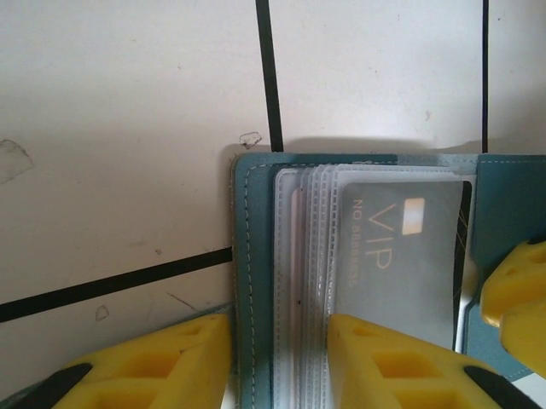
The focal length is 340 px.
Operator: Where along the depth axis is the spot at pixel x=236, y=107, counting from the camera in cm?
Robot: The spot at pixel x=236, y=107 sits about 8.9 cm away.
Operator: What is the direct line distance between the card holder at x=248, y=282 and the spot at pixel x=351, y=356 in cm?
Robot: They're about 3.4 cm apart.
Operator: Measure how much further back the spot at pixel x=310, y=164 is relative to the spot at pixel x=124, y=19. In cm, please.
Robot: Roughly 2.1 cm farther from the camera.
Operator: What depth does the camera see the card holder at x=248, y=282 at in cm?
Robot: The camera is 9.2 cm from the card holder at x=248, y=282.
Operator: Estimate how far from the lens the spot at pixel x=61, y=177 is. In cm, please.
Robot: Looks like 7.2 cm.
